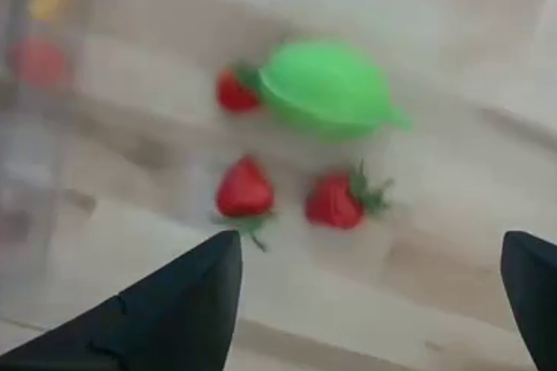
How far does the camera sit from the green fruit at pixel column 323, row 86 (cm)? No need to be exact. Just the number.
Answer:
25
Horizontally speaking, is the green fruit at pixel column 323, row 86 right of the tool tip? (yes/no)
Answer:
no
